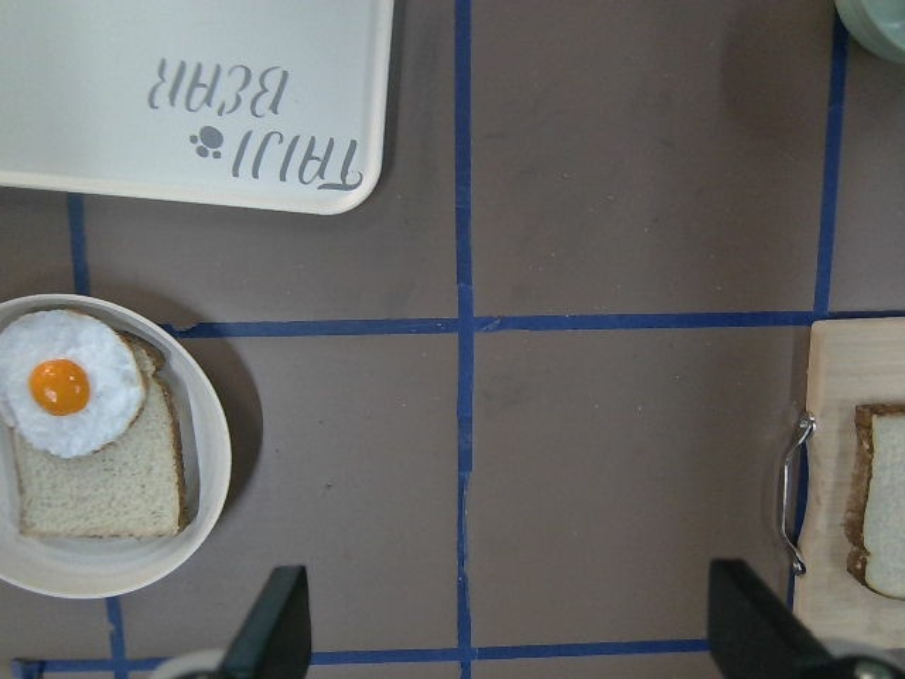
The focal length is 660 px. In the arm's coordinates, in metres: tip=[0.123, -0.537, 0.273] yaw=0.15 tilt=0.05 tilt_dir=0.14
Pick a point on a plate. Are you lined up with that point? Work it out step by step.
Plate: pixel (58, 566)
Spot straight below the gripper: (453, 380)
Gap right in the picture ≈ -0.267 m
Gap up in the picture ≈ -0.118 m
Picture right, in the arm's axes = (cos(yaw), sin(yaw)) = (cos(0.15), sin(0.15)) = (0.989, 0.149)
Picture up, in the arm's axes = (-sin(yaw), cos(yaw)) = (-0.149, 0.989)
Move = gap right × picture right + gap up × picture up = -0.267 × (0.989, 0.149) + (-0.118) × (-0.149, 0.989) = (-0.246, -0.156) m
New position = tip + move = (0.123, -0.537) + (-0.246, -0.156) = (-0.123, -0.693) m
Distance to move = √((-0.246)² + (-0.156)²) = 0.291 m
Lined up (within 0.02 m)? 0.291 ≥ 0.02, so no
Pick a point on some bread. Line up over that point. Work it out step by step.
Bread: pixel (874, 515)
Spot straight below the gripper: (453, 380)
Gap right in the picture ≈ 0.273 m
Gap up in the picture ≈ -0.093 m
Picture right, in the arm's axes = (cos(yaw), sin(yaw)) = (cos(0.15), sin(0.15)) = (0.989, 0.149)
Picture up, in the arm's axes = (-sin(yaw), cos(yaw)) = (-0.149, 0.989)
Move = gap right × picture right + gap up × picture up = 0.273 × (0.989, 0.149) + (-0.093) × (-0.149, 0.989) = (0.284, -0.051) m
New position = tip + move = (0.123, -0.537) + (0.284, -0.051) = (0.407, -0.588) m
Distance to move = √(0.284² + (-0.051)²) = 0.289 m
Lined up before the move (within 0.02 m)? 0.289 ≥ 0.02, so no
